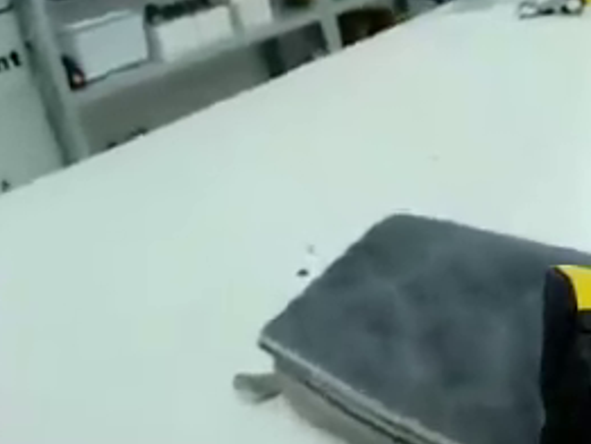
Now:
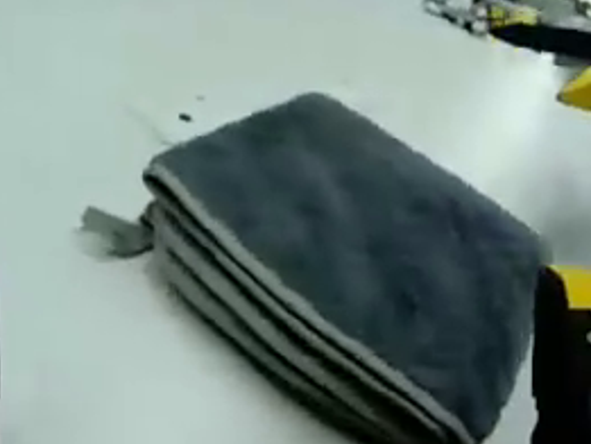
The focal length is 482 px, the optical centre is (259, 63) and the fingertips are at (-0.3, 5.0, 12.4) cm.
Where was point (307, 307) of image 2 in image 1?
[379, 406]
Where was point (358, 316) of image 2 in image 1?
[418, 400]
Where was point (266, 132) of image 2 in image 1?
[342, 274]
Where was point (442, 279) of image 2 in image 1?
[491, 343]
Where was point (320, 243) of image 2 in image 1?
[387, 350]
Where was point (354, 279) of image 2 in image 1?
[415, 370]
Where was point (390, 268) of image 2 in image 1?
[446, 348]
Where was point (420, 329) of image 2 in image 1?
[469, 394]
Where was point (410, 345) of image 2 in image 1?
[460, 410]
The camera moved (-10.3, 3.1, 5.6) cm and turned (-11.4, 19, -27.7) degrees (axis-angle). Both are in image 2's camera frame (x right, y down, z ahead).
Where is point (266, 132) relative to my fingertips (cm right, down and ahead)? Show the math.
In image 1: (342, 274)
Lens distortion: large, but it has little effect on this depth
Corrected for the turn = (342, 274) rotated by (11.4, -19, 27.7) degrees = (104, 151)
Disparity in x = 104 − 266 = -162 px
Pixels from centre = 104 − 259 = -155 px
Depth = (focal length × move right − pixels from centre × move ahead) / disparity = (482 × (-10.3) − (-155) × 5.6) / (-162) = (-4964.6 − (-868)) / (-162) = -4096.6 / (-162) = 25.3 cm
Right of the camera = (x − centre x) × depth / focal length = (266 − 259) × 25.3 / 482 = 0.4 cm
Down from the camera = (y − centre y) × depth / focal length = (132 − 63) × 25.3 / 482 = 3.6 cm
Offset = (right, down, depth) − fingertips = (0.4, 3.6, 25.3) − (-0.3, 5.0, 12.4) = (0.7, -1.4, 12.9) cm
Between the fingers? no
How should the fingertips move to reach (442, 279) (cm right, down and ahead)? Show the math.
In image 1: (491, 343)
Lens distortion: large, but it has little effect on this depth
Corrected for the turn = (491, 343) rotated by (11.4, -19, 27.7) degrees = (199, 246)
Disparity in x = 199 − 442 = -243 px
Pixels from centre = 199 − 259 = -60 px
Depth = (focal length × move right − pixels from centre × move ahead) / disparity = (482 × (-10.3) − (-60) × 5.6) / (-243) = (-4964.6 − (-336)) / (-243) = -4628.6 / (-243) = 19.0 cm
Right of the camera ≈ 8.2 cm
Down from the camera ≈ 9.7 cm
Offset = (right, down, depth) − fingertips = (8.2, 9.7, 19.0) − (-0.3, 5.0, 12.4) = (8.5, 4.7, 6.6) cm
Between the fingers? no
